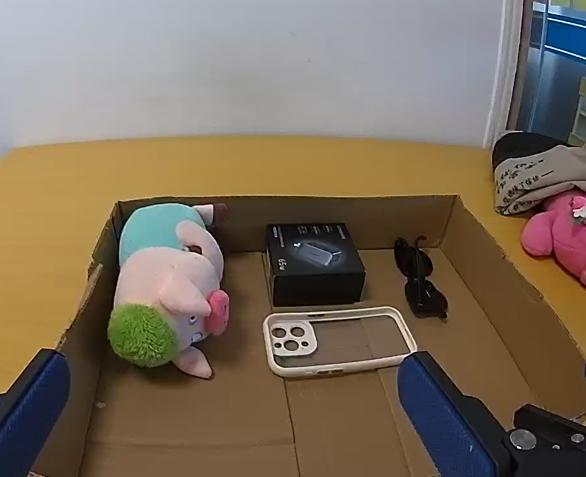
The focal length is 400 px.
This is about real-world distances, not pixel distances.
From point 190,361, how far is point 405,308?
0.248 meters

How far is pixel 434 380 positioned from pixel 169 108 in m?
0.905

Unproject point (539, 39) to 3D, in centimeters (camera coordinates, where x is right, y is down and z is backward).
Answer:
(73.3, -55.5, -87.4)

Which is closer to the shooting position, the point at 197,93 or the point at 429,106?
the point at 197,93

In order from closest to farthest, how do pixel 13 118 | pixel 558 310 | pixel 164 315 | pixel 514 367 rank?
pixel 164 315 < pixel 514 367 < pixel 558 310 < pixel 13 118

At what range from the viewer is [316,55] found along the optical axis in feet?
2.838

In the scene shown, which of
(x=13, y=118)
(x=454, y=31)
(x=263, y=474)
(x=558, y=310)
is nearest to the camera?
(x=263, y=474)

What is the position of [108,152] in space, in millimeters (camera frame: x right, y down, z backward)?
(-407, -194, -801)

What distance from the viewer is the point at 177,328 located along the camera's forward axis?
30.5cm

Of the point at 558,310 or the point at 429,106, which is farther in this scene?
the point at 429,106

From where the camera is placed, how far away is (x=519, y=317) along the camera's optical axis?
379 mm

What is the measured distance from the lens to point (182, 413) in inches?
11.76

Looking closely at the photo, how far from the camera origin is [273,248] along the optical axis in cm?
44.0

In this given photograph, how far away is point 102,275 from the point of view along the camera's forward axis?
338 mm

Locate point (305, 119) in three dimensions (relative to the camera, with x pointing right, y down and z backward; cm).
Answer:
(3.7, -29.2, -94.7)

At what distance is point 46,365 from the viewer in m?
0.087

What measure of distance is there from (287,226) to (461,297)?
23.9 cm

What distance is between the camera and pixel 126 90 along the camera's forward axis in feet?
2.694

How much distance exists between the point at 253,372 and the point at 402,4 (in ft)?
2.938

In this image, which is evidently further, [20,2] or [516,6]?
[516,6]

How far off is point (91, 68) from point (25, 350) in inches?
27.85

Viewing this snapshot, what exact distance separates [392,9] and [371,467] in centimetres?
93.4

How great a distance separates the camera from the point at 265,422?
0.993 feet
